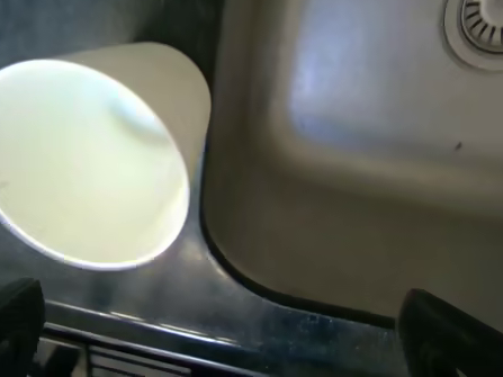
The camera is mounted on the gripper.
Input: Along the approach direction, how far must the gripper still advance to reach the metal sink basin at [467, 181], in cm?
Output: 15.3 centimeters
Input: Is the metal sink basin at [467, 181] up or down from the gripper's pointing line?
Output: down
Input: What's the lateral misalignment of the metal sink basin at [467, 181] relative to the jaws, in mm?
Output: right: 166 millimeters
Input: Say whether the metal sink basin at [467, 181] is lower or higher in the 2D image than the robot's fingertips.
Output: higher
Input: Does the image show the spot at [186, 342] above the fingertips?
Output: no
